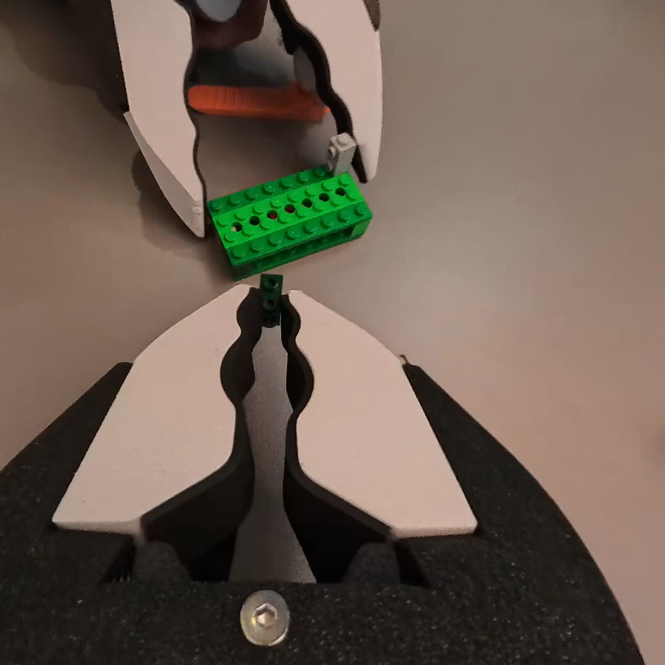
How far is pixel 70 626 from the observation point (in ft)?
0.147

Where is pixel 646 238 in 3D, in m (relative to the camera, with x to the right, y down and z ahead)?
(0.148, -0.046, 0.232)

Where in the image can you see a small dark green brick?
(270,301)

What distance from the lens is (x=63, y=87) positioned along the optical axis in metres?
0.196

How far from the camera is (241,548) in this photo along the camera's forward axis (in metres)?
0.148

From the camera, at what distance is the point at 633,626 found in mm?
169

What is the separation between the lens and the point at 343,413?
8.4 centimetres

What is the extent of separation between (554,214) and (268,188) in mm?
143

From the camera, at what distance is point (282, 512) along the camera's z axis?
0.155m

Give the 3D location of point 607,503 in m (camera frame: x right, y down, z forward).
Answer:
(0.102, 0.065, 0.183)

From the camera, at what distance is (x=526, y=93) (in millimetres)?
253

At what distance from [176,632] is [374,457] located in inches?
1.58

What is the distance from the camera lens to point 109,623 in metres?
0.046
